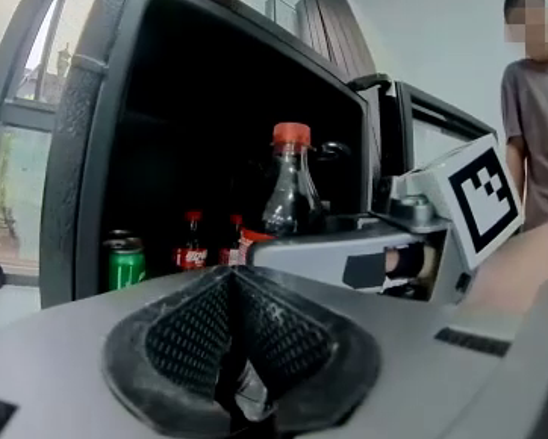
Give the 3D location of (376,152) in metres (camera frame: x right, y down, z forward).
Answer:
(0.155, -0.094, 0.325)

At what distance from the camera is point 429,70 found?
115.9cm

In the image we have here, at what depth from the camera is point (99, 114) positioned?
3.84 inches

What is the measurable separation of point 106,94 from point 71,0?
122.0cm

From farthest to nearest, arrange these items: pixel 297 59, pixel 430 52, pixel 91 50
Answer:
pixel 430 52, pixel 297 59, pixel 91 50

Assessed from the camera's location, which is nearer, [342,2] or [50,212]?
[50,212]

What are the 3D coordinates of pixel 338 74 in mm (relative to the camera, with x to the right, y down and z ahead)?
(92, -182, 259)

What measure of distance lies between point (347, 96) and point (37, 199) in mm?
1037

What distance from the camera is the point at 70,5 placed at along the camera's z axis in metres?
0.461

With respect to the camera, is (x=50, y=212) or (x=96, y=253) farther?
(x=96, y=253)

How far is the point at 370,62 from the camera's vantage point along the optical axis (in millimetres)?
614

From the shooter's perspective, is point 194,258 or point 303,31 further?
point 303,31

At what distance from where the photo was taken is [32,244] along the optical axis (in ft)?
1.957

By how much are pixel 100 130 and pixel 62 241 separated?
0.069 metres

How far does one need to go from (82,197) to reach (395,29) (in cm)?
200.2

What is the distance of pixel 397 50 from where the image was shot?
49.58 inches

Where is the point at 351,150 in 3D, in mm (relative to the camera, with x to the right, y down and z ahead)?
(118, -98, 328)

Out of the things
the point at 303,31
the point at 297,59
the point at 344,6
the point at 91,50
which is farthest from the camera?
the point at 303,31

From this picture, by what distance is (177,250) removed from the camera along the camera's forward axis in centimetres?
35.5

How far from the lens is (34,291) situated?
0.587 metres

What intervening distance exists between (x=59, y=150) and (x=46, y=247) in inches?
2.25

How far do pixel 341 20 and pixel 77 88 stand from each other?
3.148 ft

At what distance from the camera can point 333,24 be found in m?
0.682
